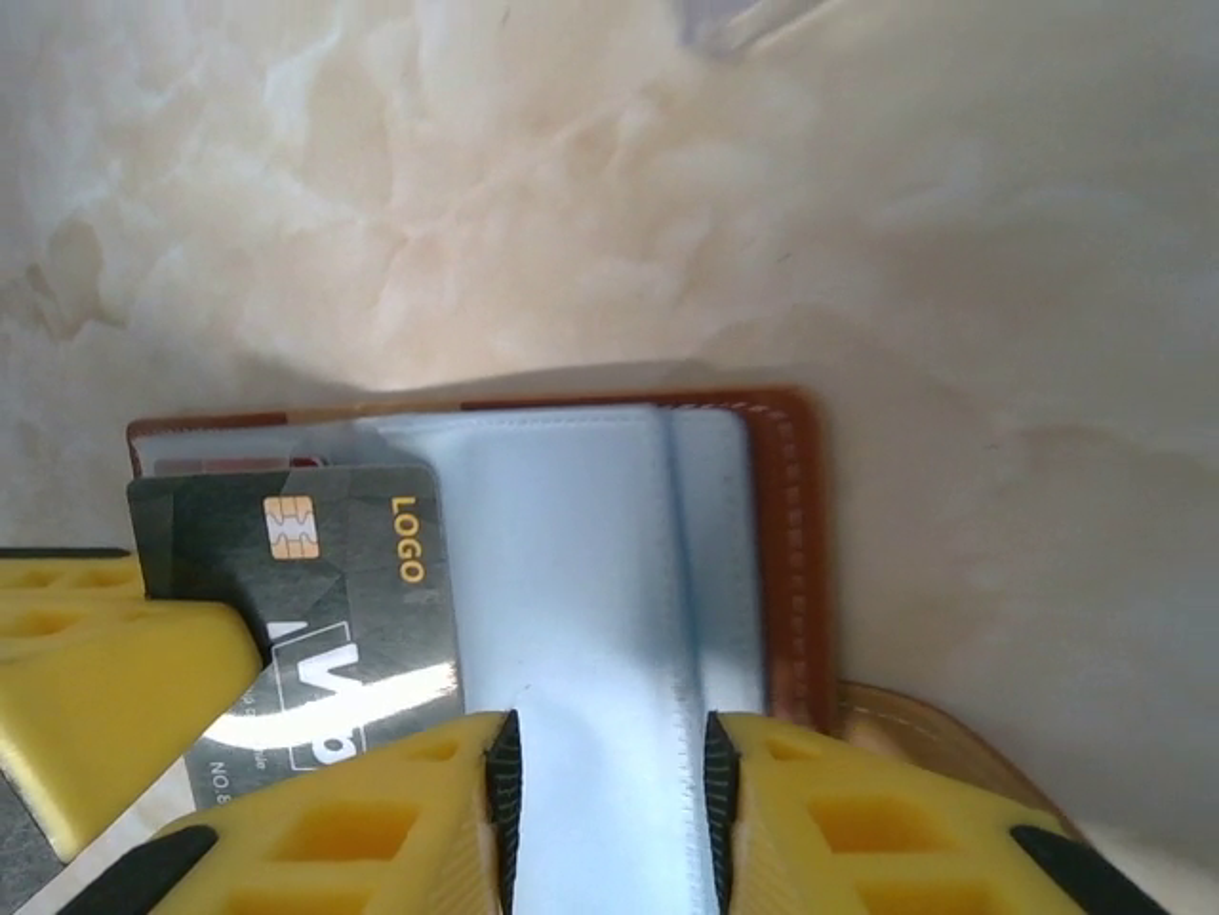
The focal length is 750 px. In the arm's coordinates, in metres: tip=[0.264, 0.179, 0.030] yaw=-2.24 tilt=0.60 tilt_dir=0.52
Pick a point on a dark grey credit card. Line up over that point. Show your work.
Dark grey credit card: pixel (315, 591)
Where the gripper would land: (684, 682)
Error right in the picture ≈ -0.066 m
Error up in the picture ≈ 0.004 m
Picture right, in the arm's axes = (cos(yaw), sin(yaw)) = (cos(-2.24), sin(-2.24)) = (-0.620, -0.784)
Picture up, in the arm's axes = (-sin(yaw), cos(yaw)) = (0.784, -0.620)
Move = error right * picture right + error up * picture up = -0.066 * (-0.620, -0.784) + 0.004 * (0.784, -0.620) = (0.044, 0.049) m
Goal = tip + move = (0.264, 0.179) + (0.044, 0.049) = (0.308, 0.228) m
Distance to move = sqrt(0.044^2 + 0.049^2) = 0.066 m
Lined up before the move (within 0.02 m)? 0.066 >= 0.02, so no
